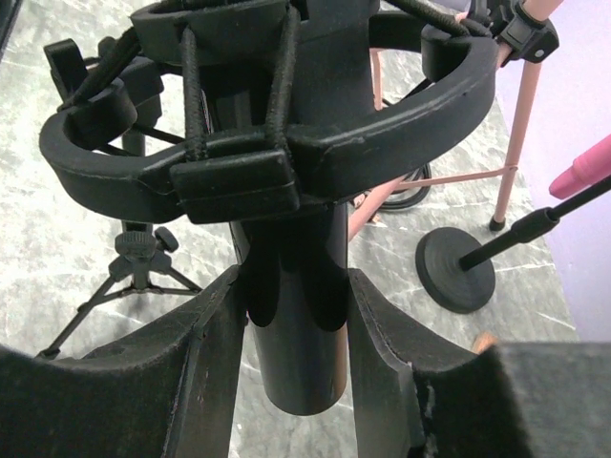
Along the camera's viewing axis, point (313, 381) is 141 millimetres out.
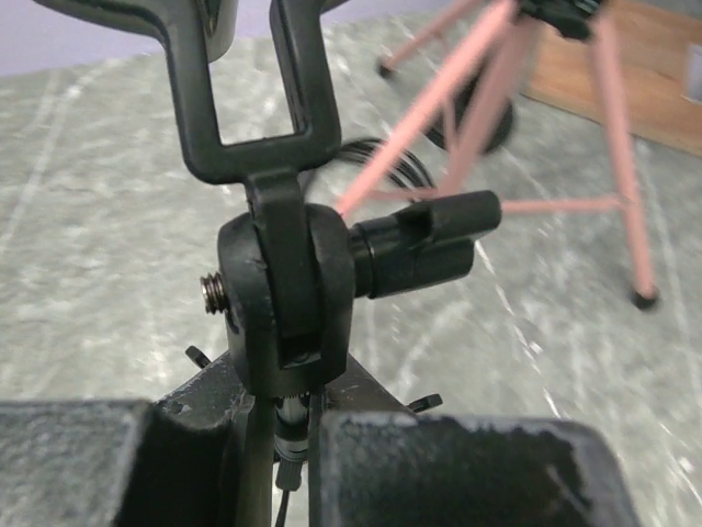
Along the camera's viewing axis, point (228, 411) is 74 millimetres out.
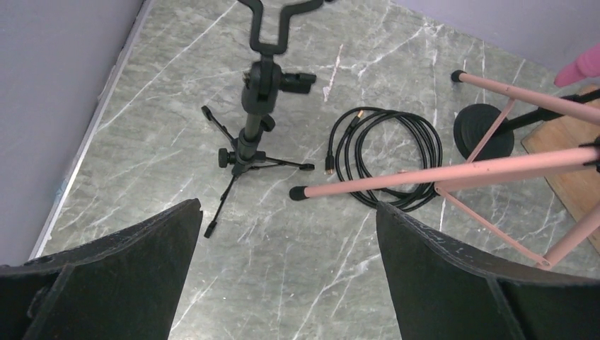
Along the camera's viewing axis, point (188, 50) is 430 millimetres out.
